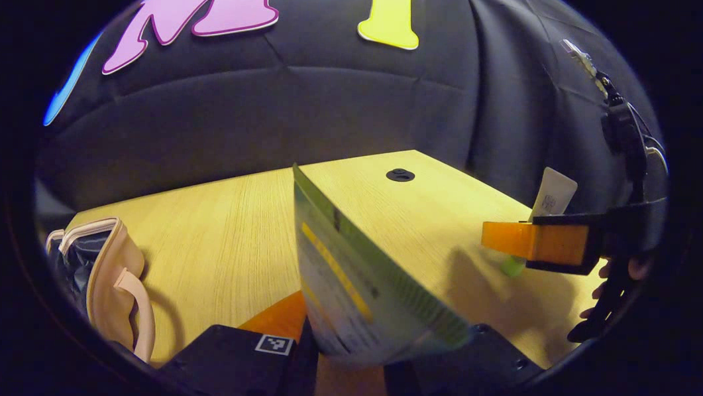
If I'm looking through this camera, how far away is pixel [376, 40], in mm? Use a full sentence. Pixel [376, 40] lies at roughly 307 millimeters from the camera.
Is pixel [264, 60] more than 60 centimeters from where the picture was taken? no
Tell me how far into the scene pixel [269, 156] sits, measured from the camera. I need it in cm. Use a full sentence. Pixel [269, 156] is at a depth of 39.2 centimeters.
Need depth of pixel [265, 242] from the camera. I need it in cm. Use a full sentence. The depth of pixel [265, 242] is 23.9 centimeters.
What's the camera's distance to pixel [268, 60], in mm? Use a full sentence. The camera sees pixel [268, 60] at a depth of 268 millimeters.
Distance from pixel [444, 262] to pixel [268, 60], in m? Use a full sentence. Measured point to point, pixel [268, 60] and pixel [444, 262] are 0.422 meters apart.
